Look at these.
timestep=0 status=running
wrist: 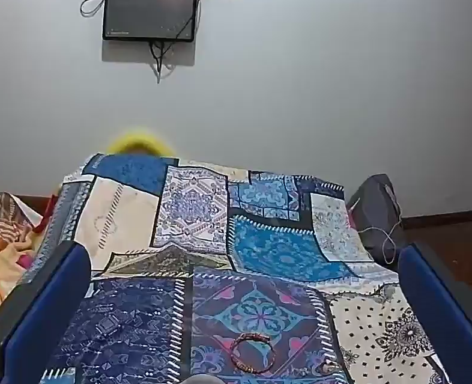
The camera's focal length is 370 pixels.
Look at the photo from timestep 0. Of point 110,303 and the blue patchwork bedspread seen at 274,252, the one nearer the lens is point 110,303.
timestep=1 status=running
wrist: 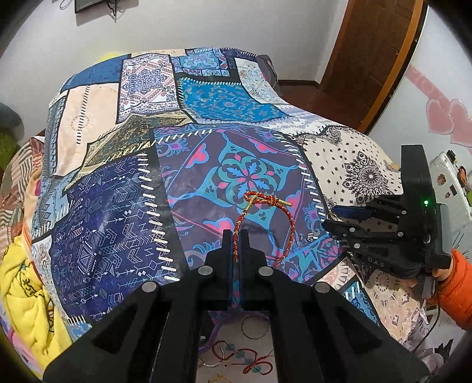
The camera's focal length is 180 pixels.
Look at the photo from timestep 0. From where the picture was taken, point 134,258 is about 696 millimeters away.
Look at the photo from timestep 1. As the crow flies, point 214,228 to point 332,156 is 229 millimeters.
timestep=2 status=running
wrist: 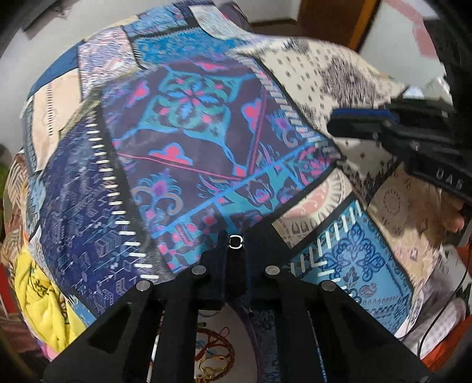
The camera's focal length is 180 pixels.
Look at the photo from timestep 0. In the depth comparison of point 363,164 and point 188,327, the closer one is point 188,327.
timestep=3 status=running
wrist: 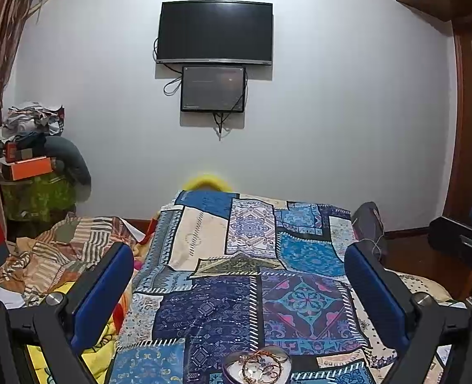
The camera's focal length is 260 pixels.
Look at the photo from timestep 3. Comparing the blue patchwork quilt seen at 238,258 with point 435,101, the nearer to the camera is the blue patchwork quilt seen at 238,258.
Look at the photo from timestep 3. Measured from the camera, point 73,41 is 1364 millimeters away.
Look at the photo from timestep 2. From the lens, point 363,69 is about 200 millimeters away.
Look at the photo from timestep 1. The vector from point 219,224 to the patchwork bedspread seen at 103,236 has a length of 127 millimeters.
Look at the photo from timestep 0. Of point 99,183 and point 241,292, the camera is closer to point 241,292.
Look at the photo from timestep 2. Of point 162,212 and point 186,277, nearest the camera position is point 186,277.
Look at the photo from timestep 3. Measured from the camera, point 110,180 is 1672 millimeters away.
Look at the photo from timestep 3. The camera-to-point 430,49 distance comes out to 1451 millimeters.
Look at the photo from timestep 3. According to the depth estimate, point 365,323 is 425 millimeters from the camera.
